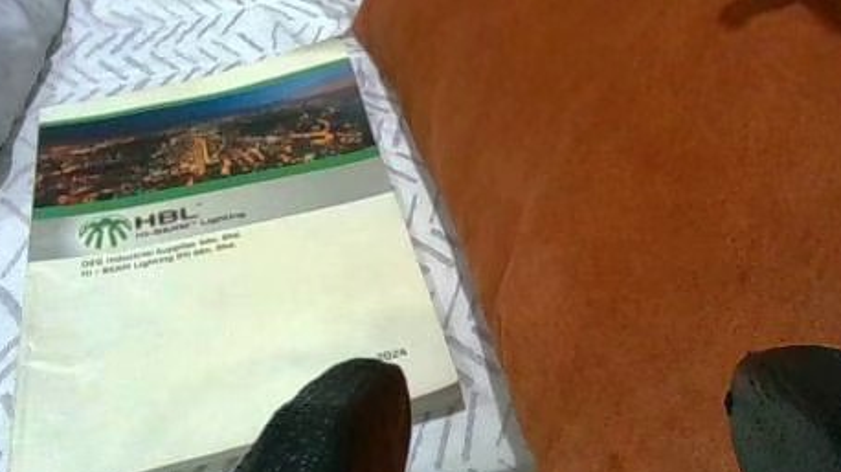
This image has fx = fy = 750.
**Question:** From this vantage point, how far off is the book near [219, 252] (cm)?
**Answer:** It's about 41.3 centimeters away.

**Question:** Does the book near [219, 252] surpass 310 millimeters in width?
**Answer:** Nope.

